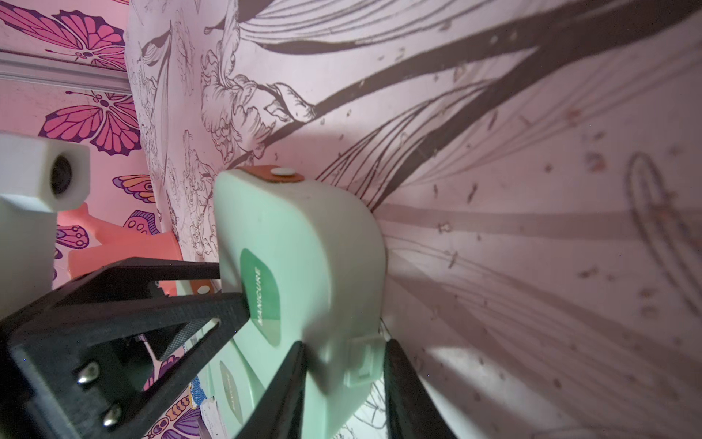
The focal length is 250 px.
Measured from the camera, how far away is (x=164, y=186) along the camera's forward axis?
1.296ft

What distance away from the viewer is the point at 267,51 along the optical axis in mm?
131

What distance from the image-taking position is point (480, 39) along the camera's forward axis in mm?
62

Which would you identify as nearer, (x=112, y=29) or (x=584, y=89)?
(x=584, y=89)

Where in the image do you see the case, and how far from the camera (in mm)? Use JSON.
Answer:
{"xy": [304, 235], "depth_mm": 83}

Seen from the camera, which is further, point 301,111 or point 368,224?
point 301,111

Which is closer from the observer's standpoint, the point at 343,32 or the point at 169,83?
the point at 343,32

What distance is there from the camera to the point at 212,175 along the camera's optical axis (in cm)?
22.7

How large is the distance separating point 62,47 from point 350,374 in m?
0.677

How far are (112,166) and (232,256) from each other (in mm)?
577

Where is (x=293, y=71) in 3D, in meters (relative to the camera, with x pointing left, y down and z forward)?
(0.025, -0.064, 0.119)

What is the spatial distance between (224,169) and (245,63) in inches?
3.24

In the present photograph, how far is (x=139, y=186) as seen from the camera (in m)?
0.538

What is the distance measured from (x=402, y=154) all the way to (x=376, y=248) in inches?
1.28

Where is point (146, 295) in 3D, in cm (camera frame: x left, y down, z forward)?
(12.9, 4.9, 16.0)

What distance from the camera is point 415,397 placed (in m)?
0.067

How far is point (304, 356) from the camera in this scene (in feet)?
0.290

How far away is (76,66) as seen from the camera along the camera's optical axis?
1.538ft
